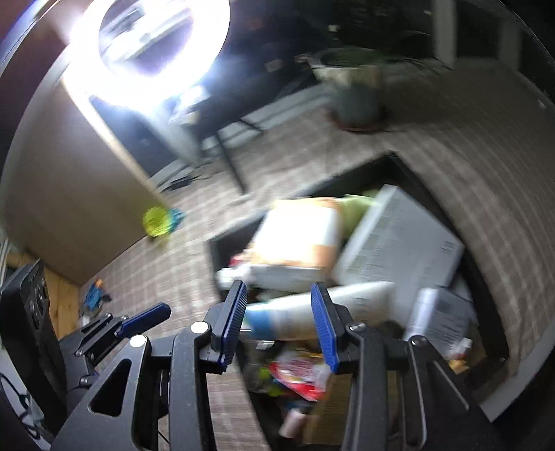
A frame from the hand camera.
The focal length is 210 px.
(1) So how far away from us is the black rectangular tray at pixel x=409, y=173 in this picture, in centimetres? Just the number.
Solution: 25.1
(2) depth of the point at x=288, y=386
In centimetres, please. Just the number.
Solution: 18.9
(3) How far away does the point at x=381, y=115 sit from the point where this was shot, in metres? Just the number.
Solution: 0.351
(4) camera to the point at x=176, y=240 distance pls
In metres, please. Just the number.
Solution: 0.402
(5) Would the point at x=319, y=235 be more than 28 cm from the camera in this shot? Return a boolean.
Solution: false
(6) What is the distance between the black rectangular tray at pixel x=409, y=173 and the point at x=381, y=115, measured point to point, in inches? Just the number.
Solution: 7.5
